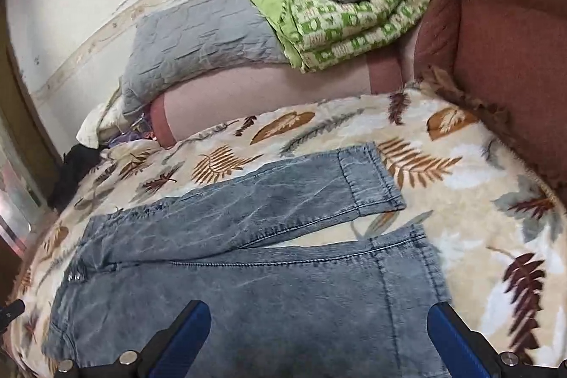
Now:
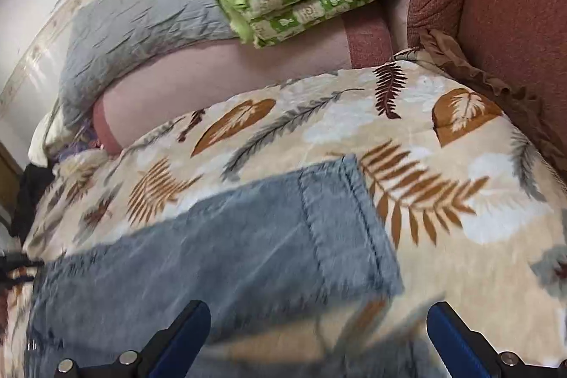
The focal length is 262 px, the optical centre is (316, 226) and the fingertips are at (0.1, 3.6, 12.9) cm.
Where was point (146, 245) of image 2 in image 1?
[217, 192]
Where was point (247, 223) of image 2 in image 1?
[302, 176]
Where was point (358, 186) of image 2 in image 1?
[376, 158]
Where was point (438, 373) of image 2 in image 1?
[434, 246]
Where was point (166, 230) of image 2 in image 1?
[236, 183]
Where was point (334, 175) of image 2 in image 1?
[361, 152]
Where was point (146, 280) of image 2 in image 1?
[220, 210]
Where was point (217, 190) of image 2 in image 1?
[278, 159]
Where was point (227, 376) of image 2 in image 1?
[288, 254]
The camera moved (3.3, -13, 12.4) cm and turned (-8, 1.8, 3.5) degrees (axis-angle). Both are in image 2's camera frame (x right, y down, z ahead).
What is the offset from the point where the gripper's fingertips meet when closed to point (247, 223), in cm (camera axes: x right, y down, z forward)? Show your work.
Same point in image 1: (302, 176)
Lens distortion: small
Corrected for the turn = (302, 176) rotated by (8, -1.8, -3.5) degrees = (289, 138)
Shift in y = 138 - 223 = -85 px
Pixels from centre = 138 - 226 = -88 px
Depth = (focal length * move down - pixels from centre * move ahead) / shift = (262 * (-13) - (-88) * 12.4) / (-85) = (-3406 - (-1091.2)) / (-85) = -2314.8 / (-85) = 27.2 cm
Right of the camera: about -7.4 cm
Down from the camera: about -0.2 cm
Offset = (right, down, depth) - fingertips = (-7.4, -0.2, 27.2) - (0.1, 3.6, 12.9) = (-7.5, -3.8, 14.3) cm
Is that point where the fingertips would close? no
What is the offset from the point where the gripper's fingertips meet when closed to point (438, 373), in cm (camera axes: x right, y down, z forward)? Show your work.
Same point in image 1: (434, 246)
Lens distortion: too large to triangulate
Depth by eye: about 15.0 cm
Right of the camera: about 8.7 cm
Down from the camera: about 10.6 cm
Offset = (right, down, depth) - fingertips = (8.7, 10.6, 15.0) - (0.1, 3.6, 12.9) = (8.6, 7.0, 2.1) cm
Is that point where the fingertips would close? no
